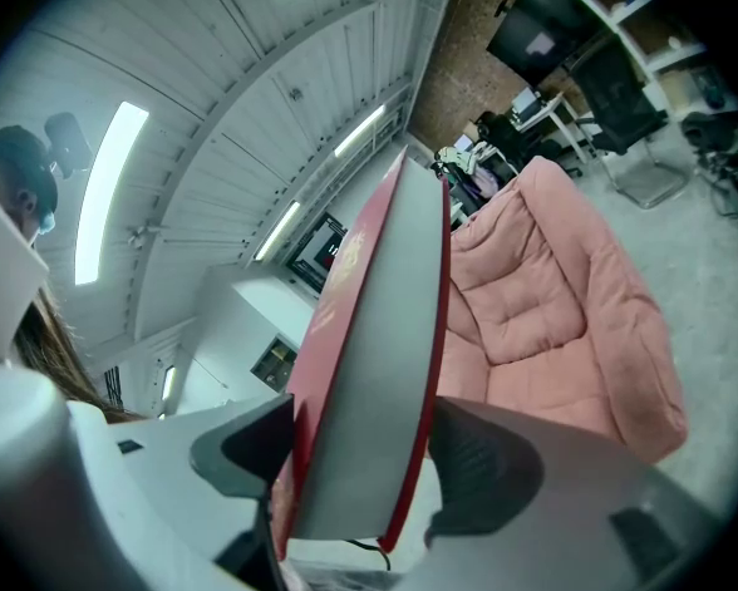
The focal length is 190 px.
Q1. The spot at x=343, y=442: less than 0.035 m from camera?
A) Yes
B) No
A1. B) No

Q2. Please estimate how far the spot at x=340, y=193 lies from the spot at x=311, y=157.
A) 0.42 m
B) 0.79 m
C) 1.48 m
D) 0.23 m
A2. C) 1.48 m

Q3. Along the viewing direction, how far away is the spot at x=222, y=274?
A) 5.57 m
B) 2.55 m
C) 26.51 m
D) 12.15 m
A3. B) 2.55 m

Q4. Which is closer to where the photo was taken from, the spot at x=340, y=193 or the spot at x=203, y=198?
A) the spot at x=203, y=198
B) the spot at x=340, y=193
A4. A) the spot at x=203, y=198

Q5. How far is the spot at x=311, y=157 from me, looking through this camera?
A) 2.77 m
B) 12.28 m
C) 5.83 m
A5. A) 2.77 m

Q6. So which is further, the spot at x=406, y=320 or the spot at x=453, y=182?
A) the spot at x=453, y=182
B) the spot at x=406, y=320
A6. A) the spot at x=453, y=182

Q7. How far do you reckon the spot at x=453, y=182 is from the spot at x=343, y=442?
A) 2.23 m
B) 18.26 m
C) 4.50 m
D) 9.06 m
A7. A) 2.23 m

